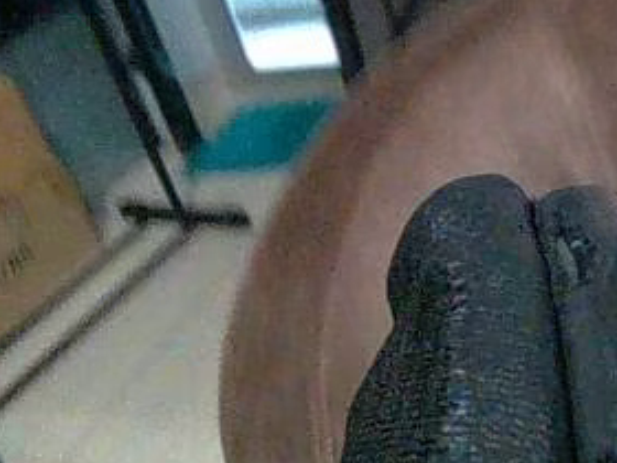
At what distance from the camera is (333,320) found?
0.56m

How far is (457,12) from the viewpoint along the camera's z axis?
2.211 ft

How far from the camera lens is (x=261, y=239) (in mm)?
615

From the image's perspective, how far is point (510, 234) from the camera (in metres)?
0.08

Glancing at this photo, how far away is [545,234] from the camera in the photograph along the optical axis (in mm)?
78

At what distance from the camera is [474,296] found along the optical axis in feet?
0.23

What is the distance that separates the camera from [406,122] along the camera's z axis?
2.001 feet

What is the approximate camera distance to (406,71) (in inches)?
25.33

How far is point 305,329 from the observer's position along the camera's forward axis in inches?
22.02
